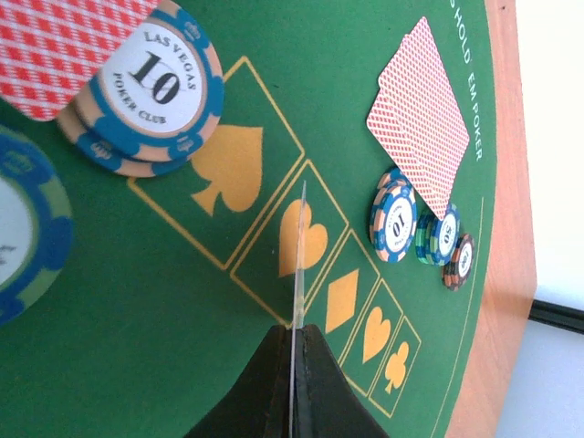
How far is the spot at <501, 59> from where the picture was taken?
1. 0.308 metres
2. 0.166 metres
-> 1
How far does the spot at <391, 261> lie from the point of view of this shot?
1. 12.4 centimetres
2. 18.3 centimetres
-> 2
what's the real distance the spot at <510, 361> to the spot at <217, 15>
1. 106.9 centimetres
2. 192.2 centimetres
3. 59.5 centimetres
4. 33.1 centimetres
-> 3
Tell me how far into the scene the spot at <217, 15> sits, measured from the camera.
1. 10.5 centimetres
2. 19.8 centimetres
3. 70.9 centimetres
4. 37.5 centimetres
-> 1
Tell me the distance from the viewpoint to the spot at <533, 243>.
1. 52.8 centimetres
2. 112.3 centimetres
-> 1
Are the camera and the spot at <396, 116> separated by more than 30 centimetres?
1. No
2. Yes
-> 1
